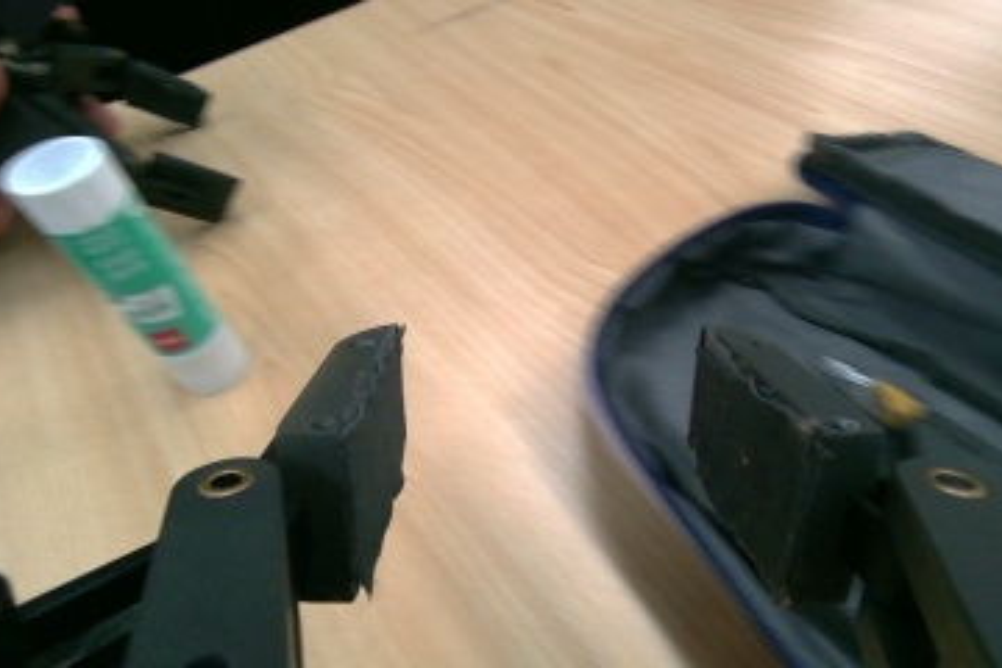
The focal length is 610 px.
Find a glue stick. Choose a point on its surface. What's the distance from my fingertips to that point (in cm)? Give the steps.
Where the fingertips would meet: pixel (547, 368), depth ≈ 11.2 cm
Glue stick: pixel (68, 187), depth ≈ 15.5 cm
Ahead = object depth - fingertip depth = 15.5 - 11.2 = 4.3 cm
Right of the fingertips ≈ -12.0 cm
Down from the fingertips ≈ -4.4 cm
Distance = sqrt(ahead^2 + right^2 + down^2) = sqrt(4.3^2 + (-12.0)^2 + (-4.4)^2) = 13.5 cm
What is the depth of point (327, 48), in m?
0.398
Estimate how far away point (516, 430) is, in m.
0.205
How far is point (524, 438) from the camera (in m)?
0.202
